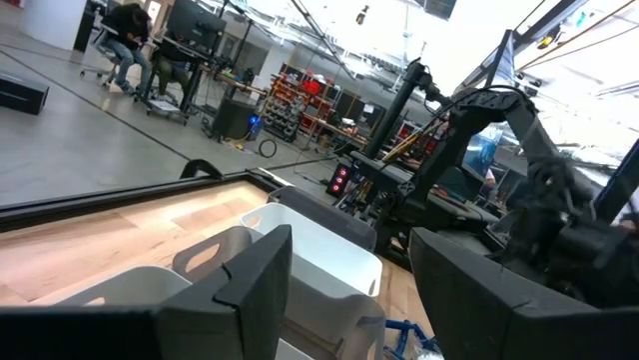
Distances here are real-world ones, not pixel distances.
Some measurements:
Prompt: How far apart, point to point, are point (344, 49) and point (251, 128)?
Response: approx 70.2 inches

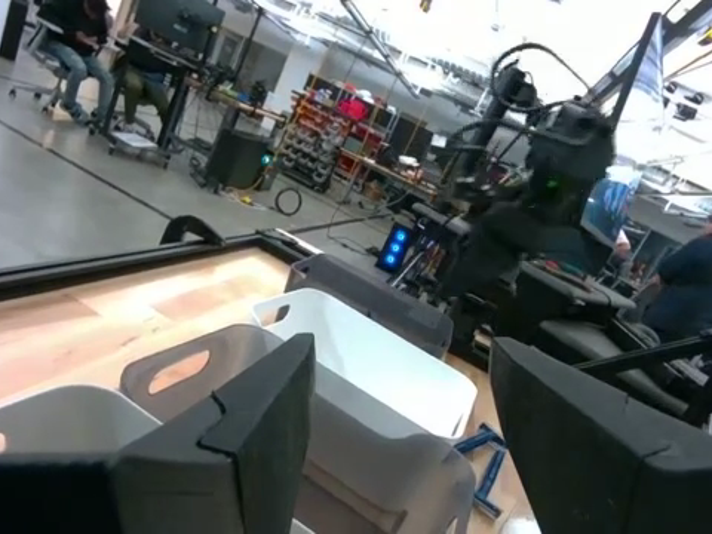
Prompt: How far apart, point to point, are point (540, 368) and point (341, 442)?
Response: approx 9.4 inches

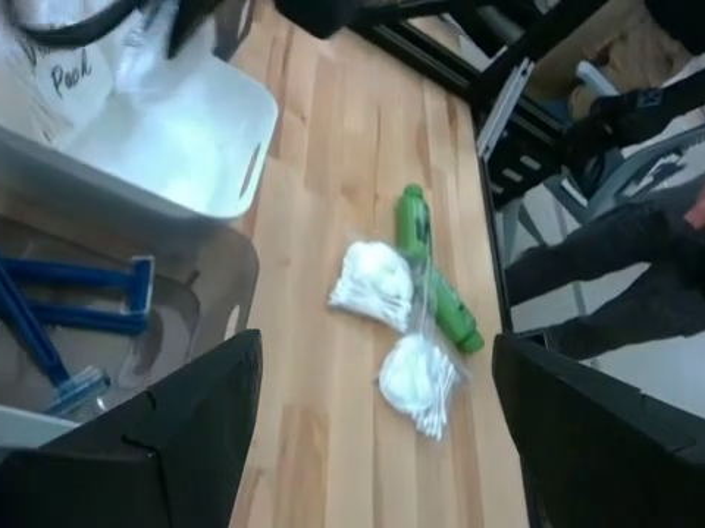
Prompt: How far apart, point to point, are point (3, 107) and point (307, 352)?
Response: approx 10.8 inches

